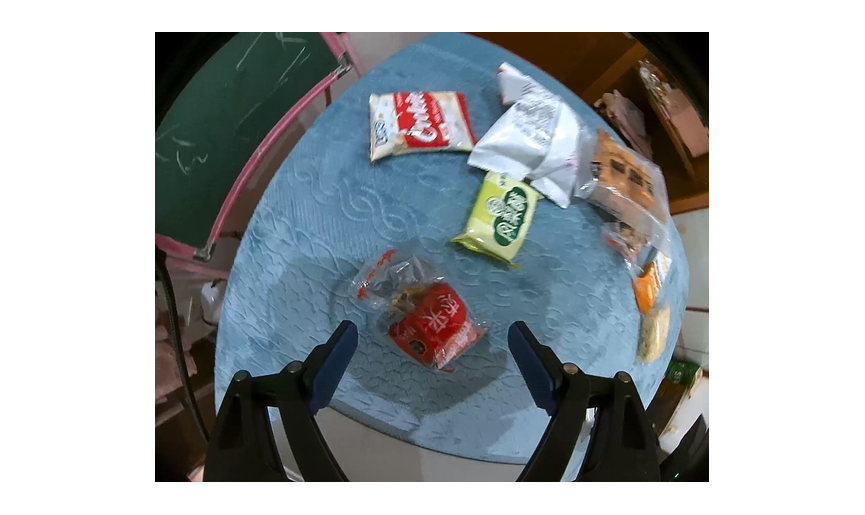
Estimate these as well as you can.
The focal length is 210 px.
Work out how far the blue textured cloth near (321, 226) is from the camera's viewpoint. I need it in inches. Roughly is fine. 6 inches.
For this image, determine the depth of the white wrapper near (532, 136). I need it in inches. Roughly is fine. 5 inches.
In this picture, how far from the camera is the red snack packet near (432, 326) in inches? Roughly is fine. 5 inches.
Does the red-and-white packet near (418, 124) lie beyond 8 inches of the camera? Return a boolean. False
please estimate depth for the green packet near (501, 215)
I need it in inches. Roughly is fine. 5 inches.
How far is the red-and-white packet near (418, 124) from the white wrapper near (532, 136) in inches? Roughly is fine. 3 inches.
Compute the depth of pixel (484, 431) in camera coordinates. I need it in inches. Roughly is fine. 6 inches.
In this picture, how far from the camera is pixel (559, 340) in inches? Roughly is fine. 6 inches.
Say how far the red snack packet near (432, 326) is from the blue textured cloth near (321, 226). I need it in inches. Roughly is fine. 4 inches.
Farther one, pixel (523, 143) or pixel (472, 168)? Pixel (472, 168).
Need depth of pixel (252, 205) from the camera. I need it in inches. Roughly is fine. 5 inches.
